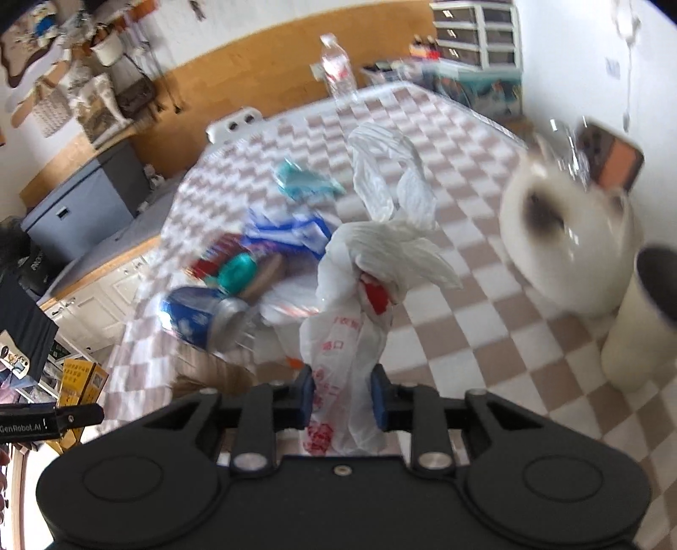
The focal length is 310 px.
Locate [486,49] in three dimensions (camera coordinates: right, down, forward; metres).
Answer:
(0.515, -0.893, 0.807)

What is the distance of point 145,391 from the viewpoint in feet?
0.96

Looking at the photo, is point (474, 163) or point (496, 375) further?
point (474, 163)

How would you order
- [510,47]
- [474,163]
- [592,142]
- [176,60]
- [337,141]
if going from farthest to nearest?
[176,60]
[510,47]
[337,141]
[474,163]
[592,142]

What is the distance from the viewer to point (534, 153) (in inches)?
9.34

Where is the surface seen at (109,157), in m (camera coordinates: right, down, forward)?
(-1.080, -0.624, 1.036)

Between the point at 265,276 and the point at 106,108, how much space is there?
1.51m

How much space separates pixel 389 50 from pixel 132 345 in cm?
161.5

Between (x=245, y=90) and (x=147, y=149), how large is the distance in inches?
23.64

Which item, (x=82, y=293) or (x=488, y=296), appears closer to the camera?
(x=488, y=296)

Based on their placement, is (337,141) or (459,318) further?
(337,141)

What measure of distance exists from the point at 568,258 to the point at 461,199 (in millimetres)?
193

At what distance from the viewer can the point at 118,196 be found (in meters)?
1.10

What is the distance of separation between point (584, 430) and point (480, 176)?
356 mm

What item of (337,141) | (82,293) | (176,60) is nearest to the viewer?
(337,141)

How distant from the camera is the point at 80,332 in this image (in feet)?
4.41

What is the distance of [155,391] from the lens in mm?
289

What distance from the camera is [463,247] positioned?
0.32 metres

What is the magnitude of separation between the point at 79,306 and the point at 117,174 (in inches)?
28.28

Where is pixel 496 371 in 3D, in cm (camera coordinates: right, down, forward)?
(12.0, 6.2, 22.6)

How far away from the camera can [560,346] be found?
22.0 cm

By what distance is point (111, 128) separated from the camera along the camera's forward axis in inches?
42.01

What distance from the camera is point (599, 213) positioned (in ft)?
0.59
